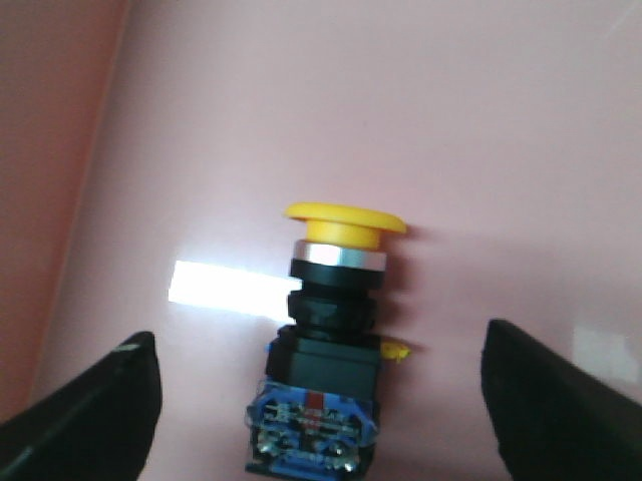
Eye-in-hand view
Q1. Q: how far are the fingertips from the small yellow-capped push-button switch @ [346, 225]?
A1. Roughly 0.04 metres.

